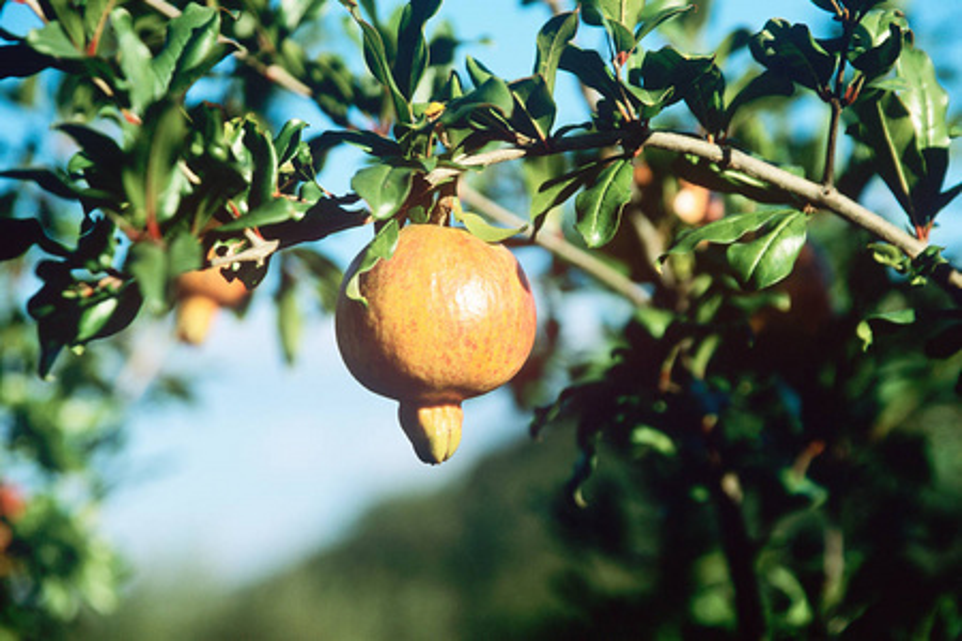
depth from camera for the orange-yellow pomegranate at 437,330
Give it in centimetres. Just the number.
41.6

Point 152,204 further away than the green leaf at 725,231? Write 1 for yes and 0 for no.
0

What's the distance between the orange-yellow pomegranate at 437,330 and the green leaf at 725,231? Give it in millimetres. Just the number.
137

